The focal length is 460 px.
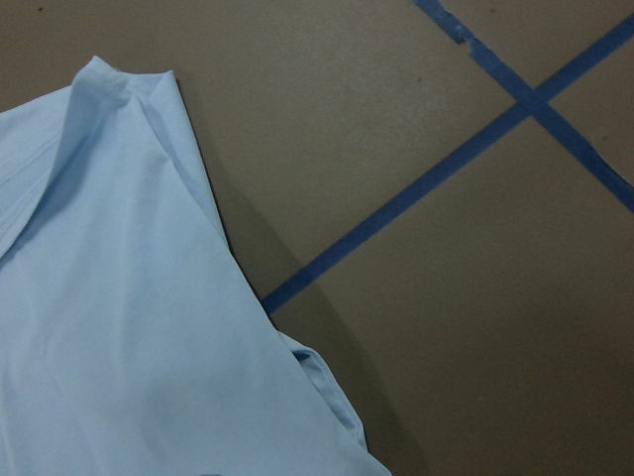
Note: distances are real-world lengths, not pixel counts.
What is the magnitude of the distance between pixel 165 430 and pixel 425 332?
0.15 m

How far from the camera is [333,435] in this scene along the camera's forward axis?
0.756ft

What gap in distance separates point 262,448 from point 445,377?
0.10 m

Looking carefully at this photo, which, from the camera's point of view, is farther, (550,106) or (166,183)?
(166,183)

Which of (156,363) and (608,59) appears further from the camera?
(156,363)

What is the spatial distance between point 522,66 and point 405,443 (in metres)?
0.20

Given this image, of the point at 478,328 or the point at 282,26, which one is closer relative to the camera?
the point at 478,328

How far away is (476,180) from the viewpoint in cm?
24.0

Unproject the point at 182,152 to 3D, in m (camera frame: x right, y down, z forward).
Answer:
(-0.085, -0.053, 0.288)

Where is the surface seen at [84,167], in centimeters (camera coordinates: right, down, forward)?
(-16.4, -4.9, 32.1)

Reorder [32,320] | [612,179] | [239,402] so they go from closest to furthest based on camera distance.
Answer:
[612,179] → [239,402] → [32,320]

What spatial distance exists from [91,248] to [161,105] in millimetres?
105

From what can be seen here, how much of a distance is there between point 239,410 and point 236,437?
1.5 cm

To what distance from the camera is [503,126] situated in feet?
0.79

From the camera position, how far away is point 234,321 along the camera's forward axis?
0.25m

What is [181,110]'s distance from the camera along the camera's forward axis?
29.8cm

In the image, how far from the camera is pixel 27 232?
326mm

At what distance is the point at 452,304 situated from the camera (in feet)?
0.76

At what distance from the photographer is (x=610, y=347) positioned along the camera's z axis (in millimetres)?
206

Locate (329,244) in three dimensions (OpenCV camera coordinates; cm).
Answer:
(0.6, 0.4, 25.6)

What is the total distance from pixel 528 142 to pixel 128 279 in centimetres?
24.4

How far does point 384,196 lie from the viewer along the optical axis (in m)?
0.25

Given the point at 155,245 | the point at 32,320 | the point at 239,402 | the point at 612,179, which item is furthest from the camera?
the point at 32,320
